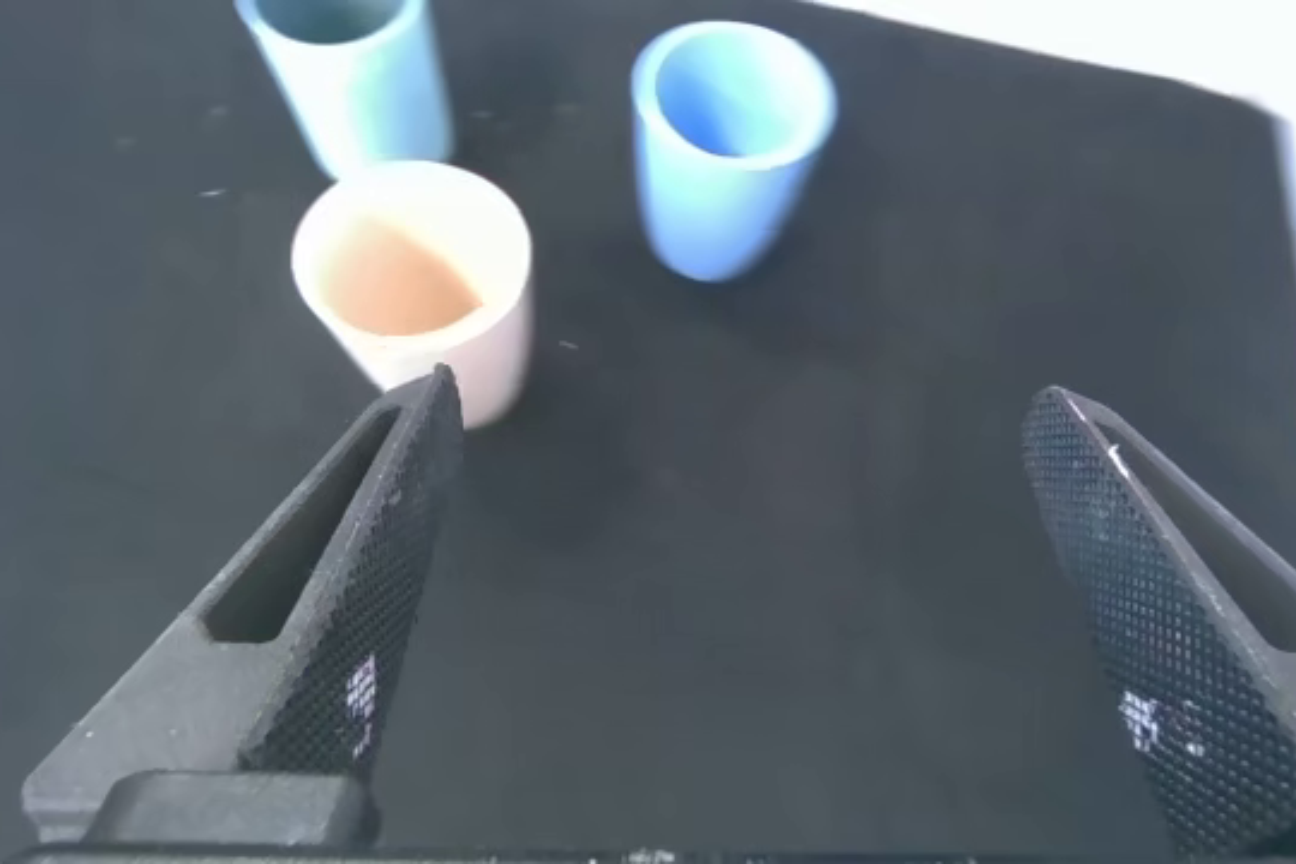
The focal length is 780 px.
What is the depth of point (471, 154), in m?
0.417
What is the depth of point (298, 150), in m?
0.395
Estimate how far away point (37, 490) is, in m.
0.326
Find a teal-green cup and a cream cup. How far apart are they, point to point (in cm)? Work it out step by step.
Teal-green cup: pixel (354, 68), depth ≈ 31.9 cm
Cream cup: pixel (414, 284), depth ≈ 33.0 cm
Offset across the image ≈ 9.0 cm
Depth offset = 33.0 - 31.9 = 1.1 cm
Straight-line distance = √(offset across the image² + depth offset²) = √(9.0² + 1.1²) = 9.1 cm
